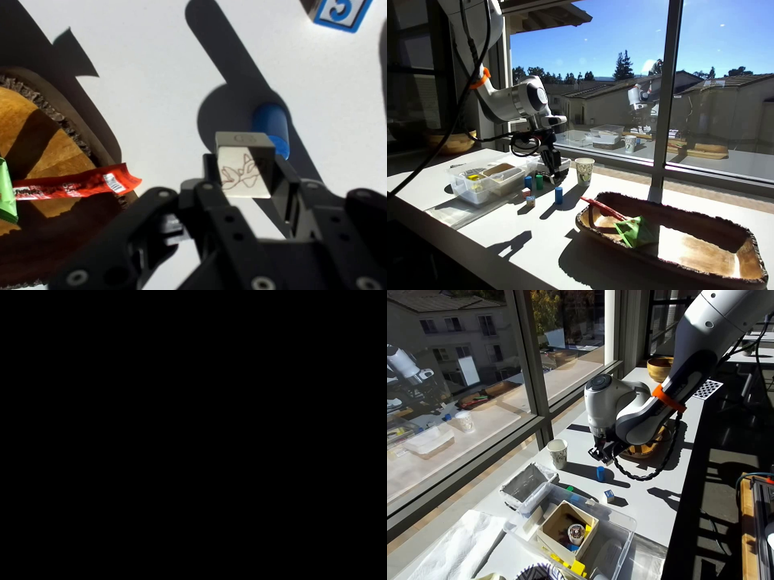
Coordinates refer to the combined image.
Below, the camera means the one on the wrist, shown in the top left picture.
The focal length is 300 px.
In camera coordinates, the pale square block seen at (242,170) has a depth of 15.9 centimetres.
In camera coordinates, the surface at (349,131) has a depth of 26.6 centimetres.
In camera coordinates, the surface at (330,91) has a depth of 25.1 centimetres.
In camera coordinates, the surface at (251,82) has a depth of 26.0 centimetres.
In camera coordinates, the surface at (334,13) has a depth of 19.6 centimetres.
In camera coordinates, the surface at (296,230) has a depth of 12.9 centimetres.
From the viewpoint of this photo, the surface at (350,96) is 25.0 centimetres away.
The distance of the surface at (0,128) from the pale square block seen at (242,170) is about 29.8 centimetres.
